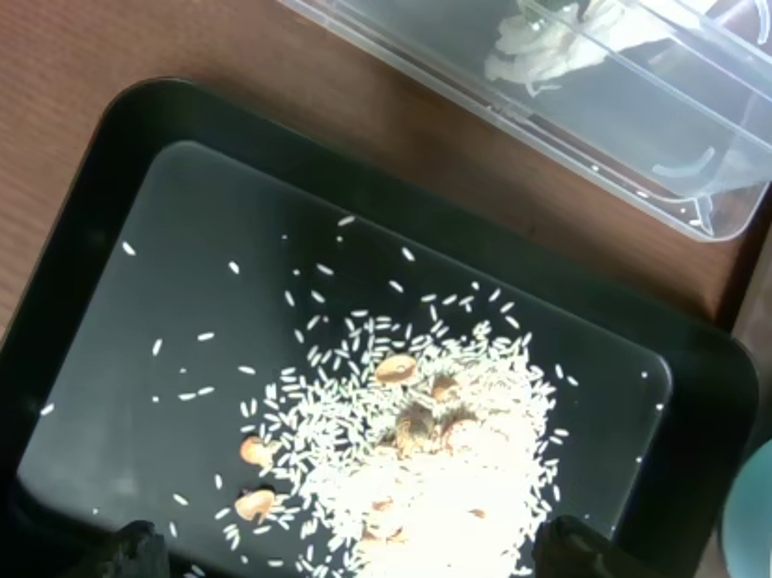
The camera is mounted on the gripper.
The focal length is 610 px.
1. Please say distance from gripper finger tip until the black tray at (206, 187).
184 mm from the fingertips.
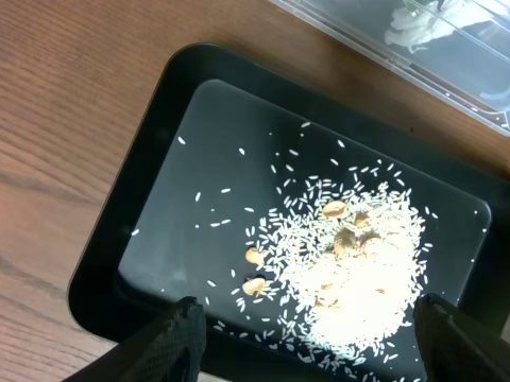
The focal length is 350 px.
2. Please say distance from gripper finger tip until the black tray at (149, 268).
182 mm from the fingertips.
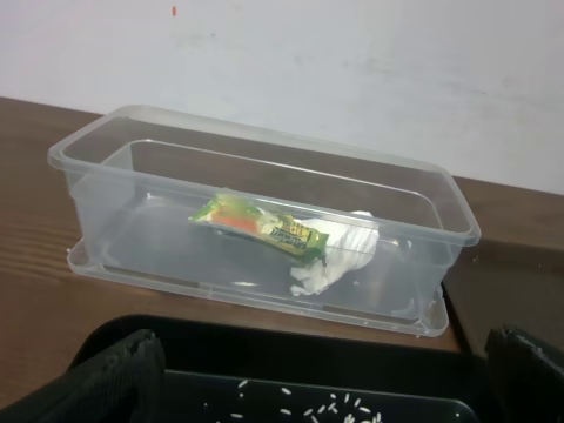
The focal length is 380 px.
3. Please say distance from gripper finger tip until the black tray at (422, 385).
207 mm from the fingertips.
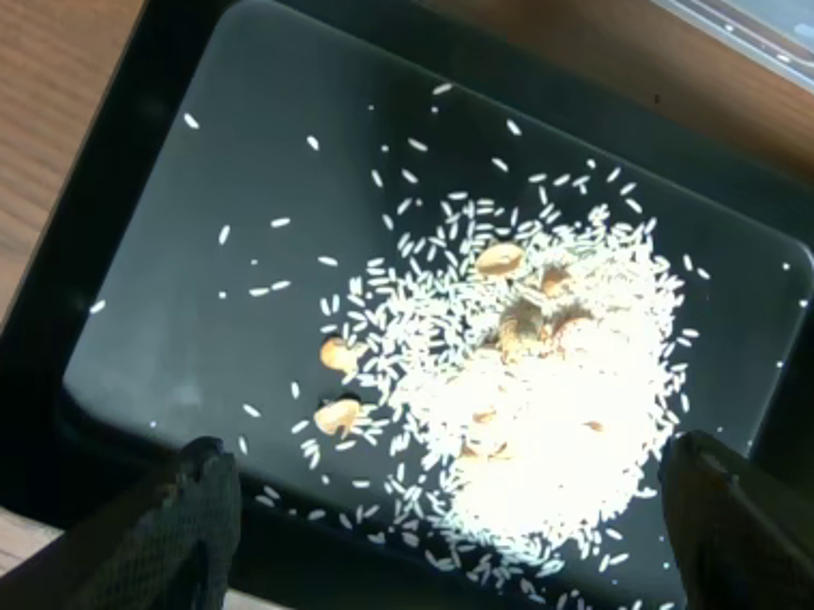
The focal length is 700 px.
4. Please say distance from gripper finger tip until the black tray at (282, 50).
183 mm from the fingertips.
